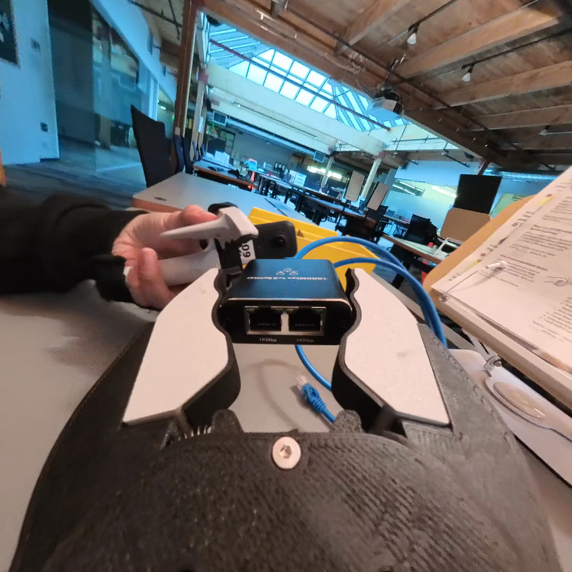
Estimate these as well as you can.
Question: Guess how far pixel x=37, y=92 is from the lens. Use m.
Answer: 3.52 metres

Question: Not the pixel distance, the real one: how far is pixel x=98, y=179 from pixel x=37, y=92? Use m.
Answer: 1.35 metres

Question: Which one is less deep in the scene, pixel x=452, y=52 or pixel x=99, y=62?
Answer: Pixel x=452, y=52

Question: Give me the depth of pixel x=58, y=96. Use m.
Answer: 3.96 metres

Question: distance camera pixel x=194, y=7
Use m.
Answer: 3.73 metres

Question: Estimate how far from the lens pixel x=98, y=179 is. Use m.
Answer: 3.84 metres

